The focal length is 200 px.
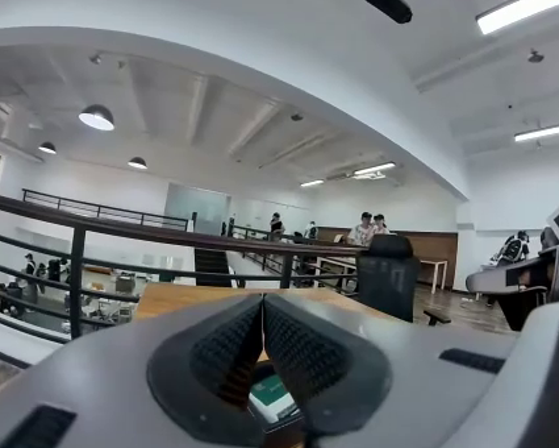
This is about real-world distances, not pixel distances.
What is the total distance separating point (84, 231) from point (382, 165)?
540.3 centimetres

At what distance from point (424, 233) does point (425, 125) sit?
3.302 metres

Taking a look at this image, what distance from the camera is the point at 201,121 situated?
473.9cm

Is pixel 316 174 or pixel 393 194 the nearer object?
pixel 393 194

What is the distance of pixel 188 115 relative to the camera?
14.421 feet

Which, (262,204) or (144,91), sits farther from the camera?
(262,204)

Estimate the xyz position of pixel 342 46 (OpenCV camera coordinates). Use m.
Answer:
(0.747, -1.918, 1.655)

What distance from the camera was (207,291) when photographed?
2.806ft

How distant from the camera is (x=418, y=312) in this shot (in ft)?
10.155

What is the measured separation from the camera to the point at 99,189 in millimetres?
4480

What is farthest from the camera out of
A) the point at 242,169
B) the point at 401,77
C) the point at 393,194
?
the point at 242,169

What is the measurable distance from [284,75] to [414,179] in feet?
17.345

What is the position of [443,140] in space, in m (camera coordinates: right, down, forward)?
(3.053, -1.428, 2.911)

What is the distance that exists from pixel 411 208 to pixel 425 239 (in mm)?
903

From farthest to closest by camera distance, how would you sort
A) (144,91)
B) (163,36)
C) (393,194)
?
(393,194)
(144,91)
(163,36)

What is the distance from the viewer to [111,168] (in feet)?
15.155

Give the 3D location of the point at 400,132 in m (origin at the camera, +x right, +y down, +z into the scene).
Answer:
(1.475, -1.054, 2.052)

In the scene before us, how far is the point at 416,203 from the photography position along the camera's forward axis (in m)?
4.923

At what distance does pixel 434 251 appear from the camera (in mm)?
4549

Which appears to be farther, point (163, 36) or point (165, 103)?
point (165, 103)

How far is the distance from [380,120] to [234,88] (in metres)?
2.995

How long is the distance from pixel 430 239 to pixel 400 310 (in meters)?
4.526

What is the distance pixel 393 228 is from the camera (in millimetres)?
5372
